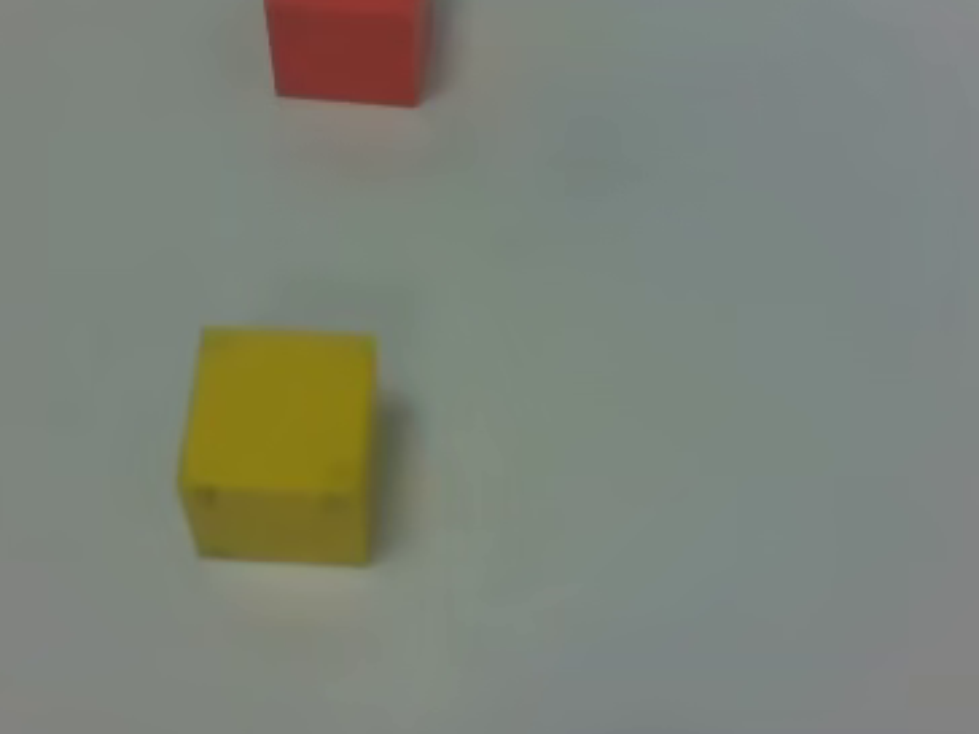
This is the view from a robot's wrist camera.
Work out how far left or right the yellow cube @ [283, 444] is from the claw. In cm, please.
Probably 2.1 cm left.
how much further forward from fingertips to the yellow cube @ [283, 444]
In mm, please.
220 mm forward.
